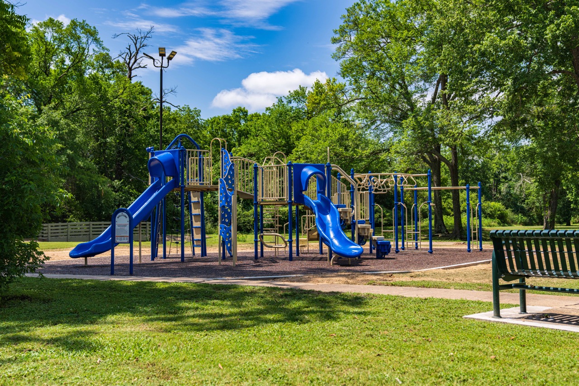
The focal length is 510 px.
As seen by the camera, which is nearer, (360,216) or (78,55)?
(360,216)

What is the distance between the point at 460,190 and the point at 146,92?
34.6 m

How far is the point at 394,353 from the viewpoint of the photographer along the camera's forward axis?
4711 millimetres

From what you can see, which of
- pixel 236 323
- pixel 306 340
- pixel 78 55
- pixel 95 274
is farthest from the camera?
pixel 78 55

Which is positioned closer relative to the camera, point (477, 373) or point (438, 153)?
point (477, 373)

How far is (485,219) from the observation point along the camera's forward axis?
2251 inches

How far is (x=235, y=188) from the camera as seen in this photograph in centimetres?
1520

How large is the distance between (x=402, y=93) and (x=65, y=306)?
2808 cm

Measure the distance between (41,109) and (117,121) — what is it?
6.68m

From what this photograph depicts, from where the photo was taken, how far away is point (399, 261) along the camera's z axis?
16562 mm

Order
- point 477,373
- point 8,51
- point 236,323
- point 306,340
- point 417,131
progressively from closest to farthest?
1. point 477,373
2. point 306,340
3. point 236,323
4. point 8,51
5. point 417,131

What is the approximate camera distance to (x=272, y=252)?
863 inches

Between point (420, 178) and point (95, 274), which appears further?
point (420, 178)

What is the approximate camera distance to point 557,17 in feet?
67.3

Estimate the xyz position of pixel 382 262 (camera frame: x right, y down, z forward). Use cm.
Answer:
(294, 219, 1622)

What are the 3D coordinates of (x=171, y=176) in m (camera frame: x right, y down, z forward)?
(-4.13, -0.57, 17.88)

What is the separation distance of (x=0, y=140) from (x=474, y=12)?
23.4 meters

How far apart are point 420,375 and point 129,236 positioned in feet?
34.8

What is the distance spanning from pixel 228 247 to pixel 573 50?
1581 cm

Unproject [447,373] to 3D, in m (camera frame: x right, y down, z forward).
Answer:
(1.27, 1.44, 4.10)

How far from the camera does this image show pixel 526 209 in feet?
221

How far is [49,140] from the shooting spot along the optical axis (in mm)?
8258

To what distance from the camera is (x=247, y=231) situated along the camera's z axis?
144 feet
